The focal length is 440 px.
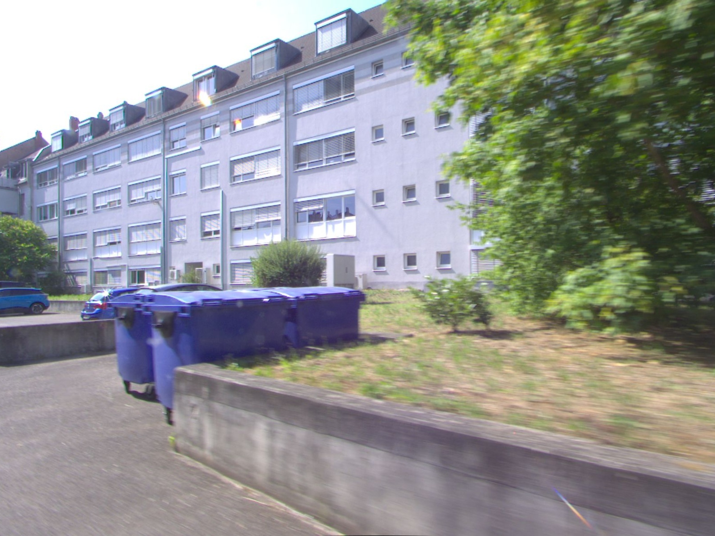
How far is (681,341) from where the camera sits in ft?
15.4

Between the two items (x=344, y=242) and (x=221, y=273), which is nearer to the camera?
(x=344, y=242)

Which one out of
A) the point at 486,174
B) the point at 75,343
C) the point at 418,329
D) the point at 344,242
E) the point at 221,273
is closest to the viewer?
the point at 486,174

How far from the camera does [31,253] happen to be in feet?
118

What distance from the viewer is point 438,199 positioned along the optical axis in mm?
19643

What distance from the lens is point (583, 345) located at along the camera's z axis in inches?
183

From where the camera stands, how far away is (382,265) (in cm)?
2147

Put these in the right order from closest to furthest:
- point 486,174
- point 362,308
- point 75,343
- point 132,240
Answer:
point 486,174 < point 362,308 < point 75,343 < point 132,240

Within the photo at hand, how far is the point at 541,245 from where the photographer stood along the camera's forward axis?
19.3ft

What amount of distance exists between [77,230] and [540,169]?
43.4 meters

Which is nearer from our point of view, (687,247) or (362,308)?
(687,247)

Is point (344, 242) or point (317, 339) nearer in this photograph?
point (317, 339)

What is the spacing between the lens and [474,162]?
4.92 metres

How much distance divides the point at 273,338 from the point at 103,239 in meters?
37.4

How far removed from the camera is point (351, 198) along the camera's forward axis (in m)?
26.4

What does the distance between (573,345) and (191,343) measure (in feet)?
13.1

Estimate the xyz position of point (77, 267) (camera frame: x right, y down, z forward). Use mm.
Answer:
(-24061, -20, 38738)

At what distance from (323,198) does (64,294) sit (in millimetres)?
21870

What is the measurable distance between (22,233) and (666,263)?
4542 centimetres

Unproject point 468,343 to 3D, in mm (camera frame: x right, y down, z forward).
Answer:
(1248, 817, 4847)

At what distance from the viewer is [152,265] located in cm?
3236

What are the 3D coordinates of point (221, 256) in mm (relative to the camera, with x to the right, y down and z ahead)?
(-8530, -671, 28024)

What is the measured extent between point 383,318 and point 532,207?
3.64m
